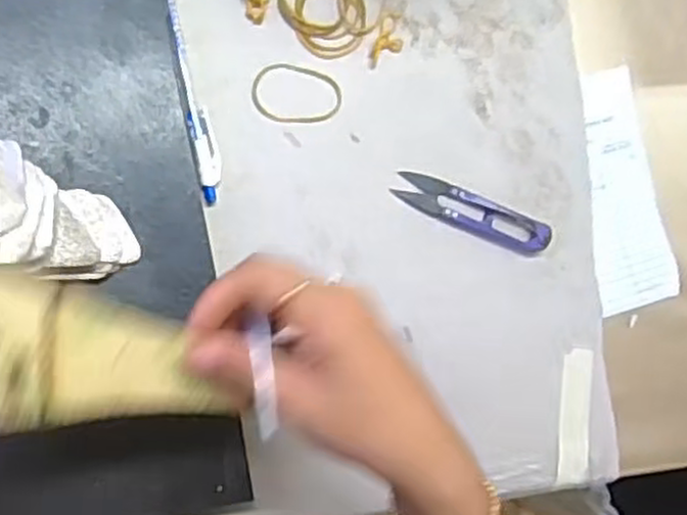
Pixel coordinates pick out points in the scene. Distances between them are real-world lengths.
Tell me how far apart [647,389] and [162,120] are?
354 millimetres

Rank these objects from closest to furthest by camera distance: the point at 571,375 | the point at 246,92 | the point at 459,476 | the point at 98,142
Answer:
the point at 459,476 < the point at 98,142 < the point at 246,92 < the point at 571,375

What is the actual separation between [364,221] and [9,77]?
0.737ft

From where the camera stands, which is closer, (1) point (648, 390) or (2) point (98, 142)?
(2) point (98, 142)

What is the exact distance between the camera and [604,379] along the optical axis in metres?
0.52

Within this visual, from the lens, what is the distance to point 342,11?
1.602 feet

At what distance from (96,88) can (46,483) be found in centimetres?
22.4

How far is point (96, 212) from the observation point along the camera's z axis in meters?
0.39

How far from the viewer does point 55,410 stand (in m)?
0.30

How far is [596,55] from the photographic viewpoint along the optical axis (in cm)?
53.9

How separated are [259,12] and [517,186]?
196mm

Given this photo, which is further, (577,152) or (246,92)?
(577,152)

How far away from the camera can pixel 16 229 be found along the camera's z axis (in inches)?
14.01

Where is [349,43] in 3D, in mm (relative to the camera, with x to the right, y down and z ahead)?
(-1, -130, 489)

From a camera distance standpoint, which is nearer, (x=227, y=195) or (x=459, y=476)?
(x=459, y=476)

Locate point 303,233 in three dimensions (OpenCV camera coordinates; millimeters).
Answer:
(-27, -14, 465)

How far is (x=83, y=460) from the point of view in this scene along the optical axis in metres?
0.39

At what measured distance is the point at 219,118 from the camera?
0.45 meters

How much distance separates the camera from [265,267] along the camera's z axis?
12.55 inches

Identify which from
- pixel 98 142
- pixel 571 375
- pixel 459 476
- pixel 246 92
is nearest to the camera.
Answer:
pixel 459 476

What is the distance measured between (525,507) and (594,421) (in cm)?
20.9

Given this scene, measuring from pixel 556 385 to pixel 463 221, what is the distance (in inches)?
4.71

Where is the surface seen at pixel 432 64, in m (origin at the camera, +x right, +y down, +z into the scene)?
(0.050, -0.119, 0.508)
